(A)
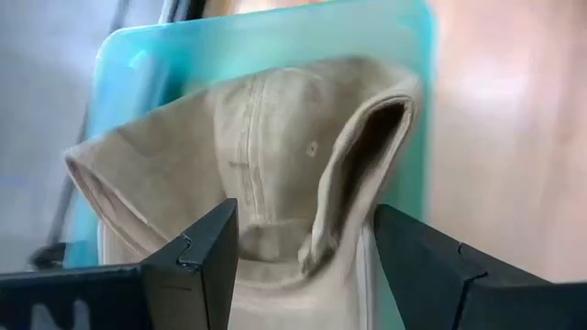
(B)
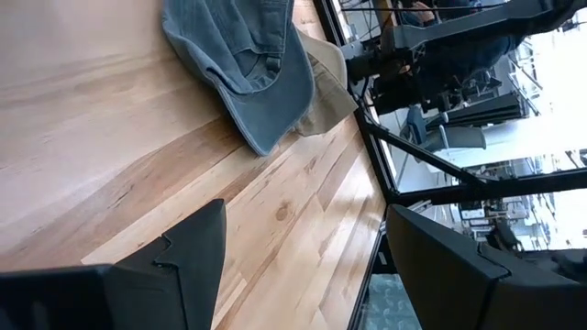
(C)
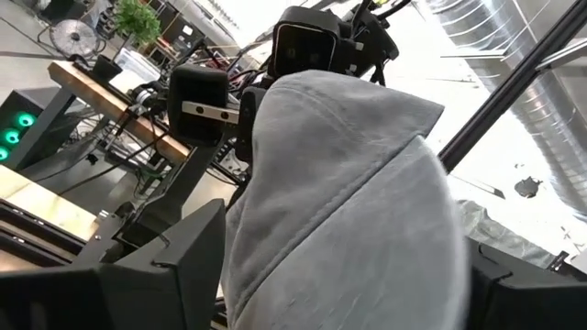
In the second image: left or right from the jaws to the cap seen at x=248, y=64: left
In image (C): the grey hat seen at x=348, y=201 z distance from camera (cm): 8.8
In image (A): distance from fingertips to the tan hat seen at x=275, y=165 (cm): 3.7
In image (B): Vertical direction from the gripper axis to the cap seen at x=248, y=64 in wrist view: up
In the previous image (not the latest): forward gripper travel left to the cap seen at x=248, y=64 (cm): 31.6
